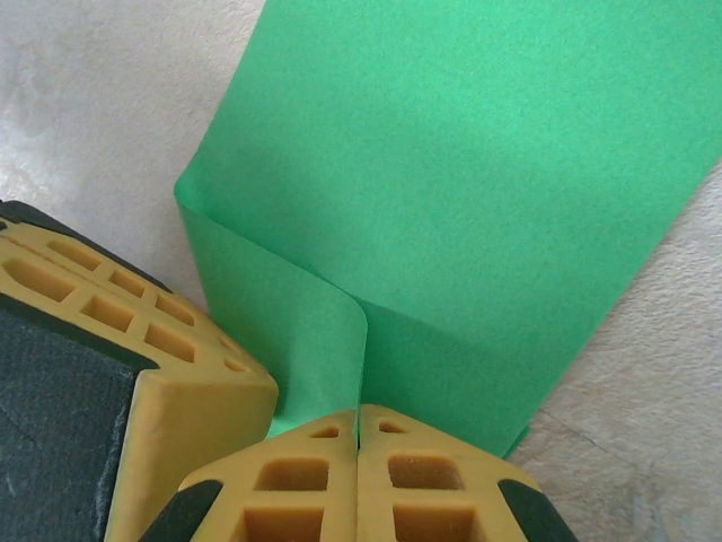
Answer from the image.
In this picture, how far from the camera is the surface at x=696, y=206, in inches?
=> ~2.7 in
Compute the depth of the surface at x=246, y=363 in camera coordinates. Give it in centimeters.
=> ~9.9 cm
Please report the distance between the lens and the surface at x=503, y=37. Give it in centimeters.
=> ~8.1 cm
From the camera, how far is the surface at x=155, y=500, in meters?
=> ~0.071 m
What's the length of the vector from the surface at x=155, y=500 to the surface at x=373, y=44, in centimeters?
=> ~9.5 cm
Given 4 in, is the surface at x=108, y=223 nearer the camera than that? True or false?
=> false
